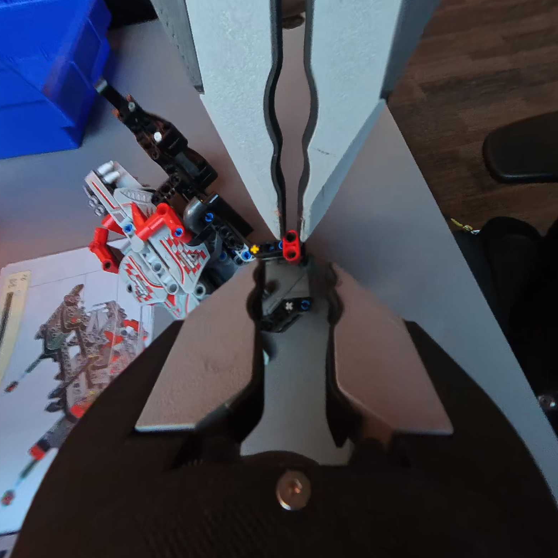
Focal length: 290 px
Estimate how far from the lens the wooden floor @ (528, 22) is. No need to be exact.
I'd estimate 141 centimeters.

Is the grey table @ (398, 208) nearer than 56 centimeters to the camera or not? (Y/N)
Y

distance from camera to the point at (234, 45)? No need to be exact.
About 9 centimeters from the camera.

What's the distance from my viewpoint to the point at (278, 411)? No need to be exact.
The point at (278, 411) sits about 17 centimeters away.

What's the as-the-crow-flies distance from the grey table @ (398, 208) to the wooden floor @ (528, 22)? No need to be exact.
I get 207 centimeters.

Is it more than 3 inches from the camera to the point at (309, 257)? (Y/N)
Y

